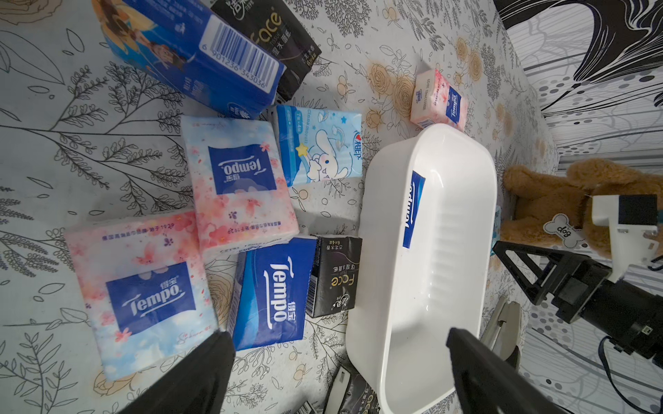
Left or right: which way does the small black packet located at x=332, y=285 travel to reach the corner pink packet located at x=438, y=104 in this shot? -> right
is the gripper left of the rabbit packet located at x=318, y=138? Yes or no? -> No
Using the rabbit packet located at x=318, y=138 as the baseline, is the corner pink packet located at x=438, y=104 farther from the camera or closer to it? -> farther
what vertical direction in the picture gets the gripper away from the corner pink packet located at x=438, y=104, down or up? -> down
With the rabbit packet located at x=318, y=138 as the fixed target, is the small black packet located at x=332, y=285 moved down or up in the image? -> up
Would a 180 millimeters advance of the gripper push its fingertips past the spot where they're even with the small black packet located at x=332, y=285? Yes or no? -> Yes
